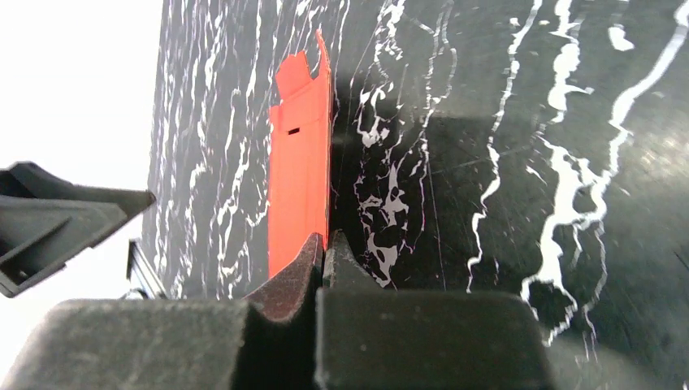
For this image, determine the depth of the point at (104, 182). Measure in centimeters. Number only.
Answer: 66.9
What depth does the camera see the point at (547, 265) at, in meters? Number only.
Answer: 0.163
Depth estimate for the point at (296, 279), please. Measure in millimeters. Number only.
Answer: 91
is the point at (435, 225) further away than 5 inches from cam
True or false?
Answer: True
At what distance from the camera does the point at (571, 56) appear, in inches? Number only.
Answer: 6.2
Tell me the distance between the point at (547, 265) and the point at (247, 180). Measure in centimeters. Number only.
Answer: 29.6
